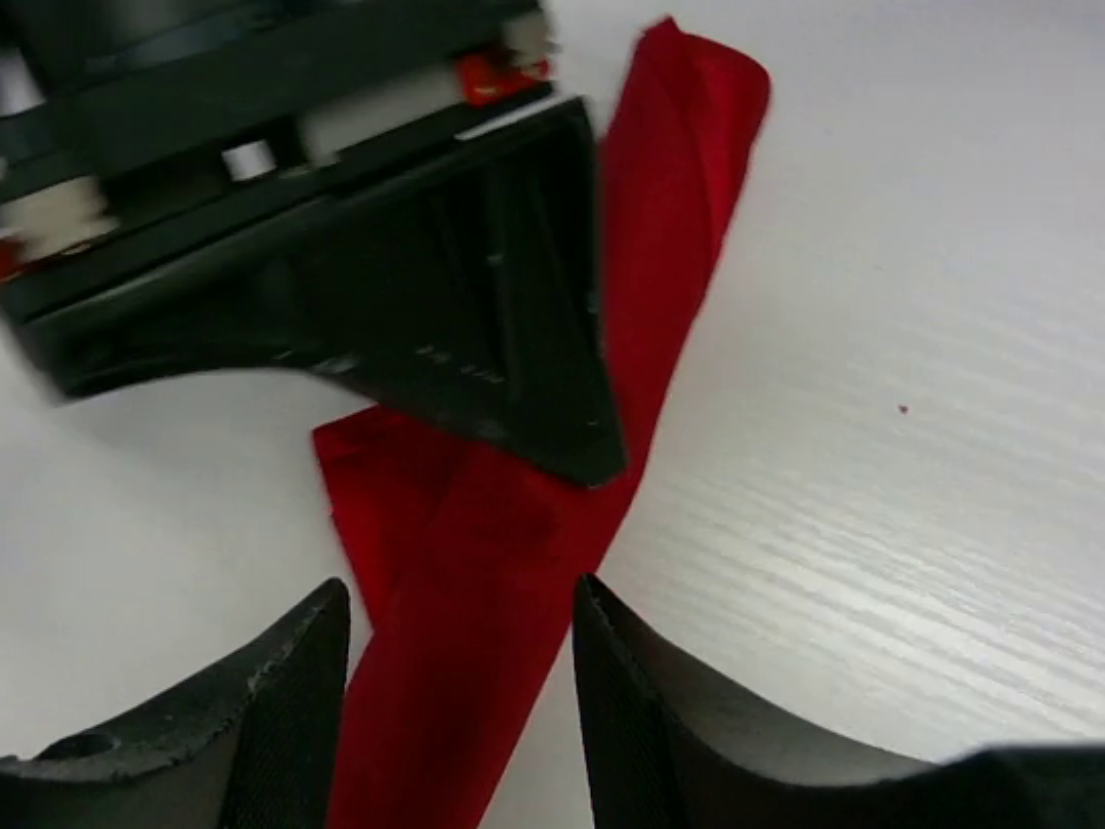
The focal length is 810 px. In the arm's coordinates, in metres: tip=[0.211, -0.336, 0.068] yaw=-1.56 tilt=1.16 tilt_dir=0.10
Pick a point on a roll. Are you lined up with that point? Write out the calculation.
Roll: pixel (472, 616)
Going straight down, the gripper lands at: (490, 620)
Offset right in the picture ≈ -0.004 m
Offset up in the picture ≈ 0.001 m
Picture right, in the arm's axes = (cos(yaw), sin(yaw)) = (cos(-1.56), sin(-1.56)) = (0.011, -1.000)
Picture up, in the arm's axes = (-sin(yaw), cos(yaw)) = (1.000, 0.011)
Move = offset right × picture right + offset up × picture up = -0.004 × (0.011, -1.000) + 0.001 × (1.000, 0.011) = (0.001, 0.004) m
New position = tip + move = (0.211, -0.336) + (0.001, 0.004) = (0.212, -0.332) m
Distance to move = √(0.001² + 0.004²) = 0.004 m
Lined up (within 0.02 m)? 0.004 < 0.02, so yes
